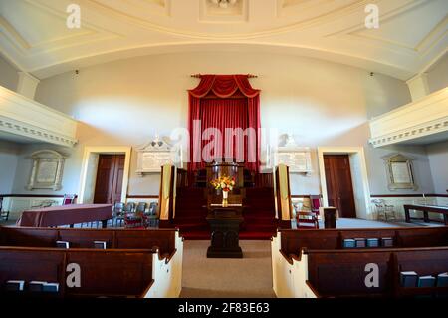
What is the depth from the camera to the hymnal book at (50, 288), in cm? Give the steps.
Edges: (42, 287), (58, 287)
Actual size across the line of sight ~ 12.3 cm
Apparent size = 58 - 42 = 16 px
Focal length ~ 180 px
Distance from the camera = focal length * actual size / apparent size = 180 * 12.3 / 16 = 138.4 cm
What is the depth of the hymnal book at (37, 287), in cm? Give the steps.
Edges: (28, 283), (45, 284)
Actual size across the line of sight ~ 12.4 cm
Apparent size = sqrt((45 - 28)**2 + (284 - 283)**2) = 17 px
Distance from the camera = focal length * actual size / apparent size = 180 * 12.4 / 17 = 131.3 cm
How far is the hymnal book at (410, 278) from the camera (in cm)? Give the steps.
Edges: (400, 279), (418, 279)
Actual size across the line of sight ~ 13.4 cm
Apparent size = 418 - 400 = 18 px
Distance from the camera = focal length * actual size / apparent size = 180 * 13.4 / 18 = 134.0 cm
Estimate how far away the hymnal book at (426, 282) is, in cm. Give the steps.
Edges: (418, 281), (435, 281)
Actual size across the line of sight ~ 13.4 cm
Apparent size = 435 - 418 = 17 px
Distance from the camera = focal length * actual size / apparent size = 180 * 13.4 / 17 = 141.9 cm
